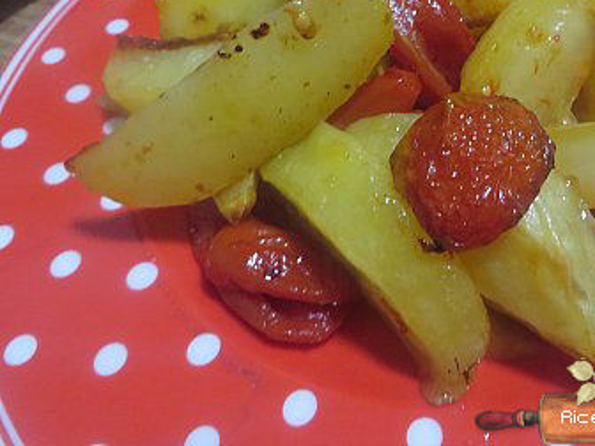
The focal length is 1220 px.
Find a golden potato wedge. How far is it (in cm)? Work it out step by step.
Location: (245, 99)
Opposite edges: (100, 192), (386, 7)
Apparent size = sqrt((386 - 100)^2 + (192 - 7)^2) = 341 px
Real size: about 6.9 cm
Distance = focal length * real size / apparent size = 1220 * 6.9 / 341 = 24.7 cm
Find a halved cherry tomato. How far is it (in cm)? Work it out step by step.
Location: (471, 167)
Opposite edges: (417, 216), (532, 112)
Apparent size = sqrt((532 - 417)^2 + (216 - 112)^2) = 155 px
Real size: about 2.9 cm
Distance = focal length * real size / apparent size = 1220 * 2.9 / 155 = 22.8 cm
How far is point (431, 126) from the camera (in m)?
0.235
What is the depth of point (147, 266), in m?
0.271
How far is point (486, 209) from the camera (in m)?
0.227
